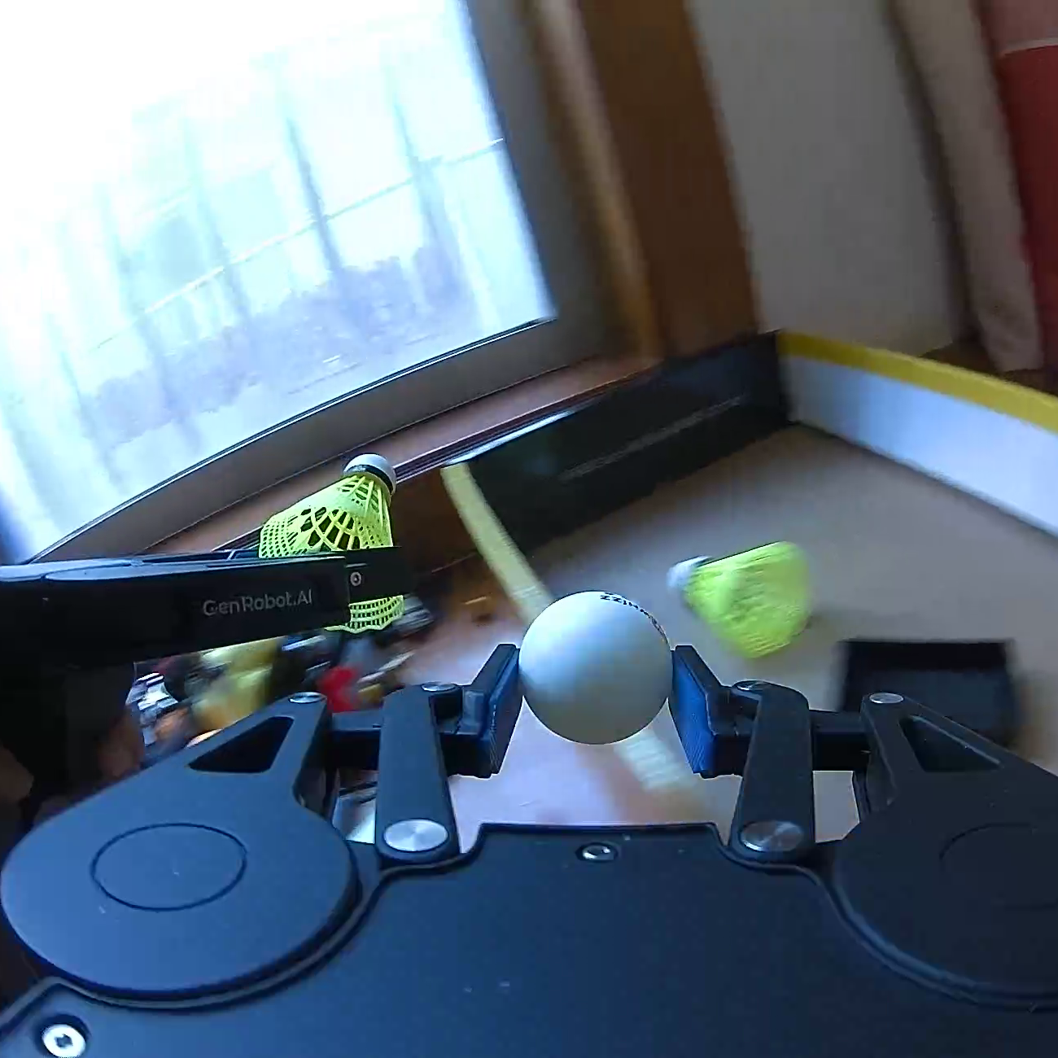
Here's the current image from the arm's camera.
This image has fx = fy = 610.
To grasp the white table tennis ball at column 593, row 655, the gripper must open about 3.1 centimeters.
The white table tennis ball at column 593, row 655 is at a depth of 11.7 centimeters.
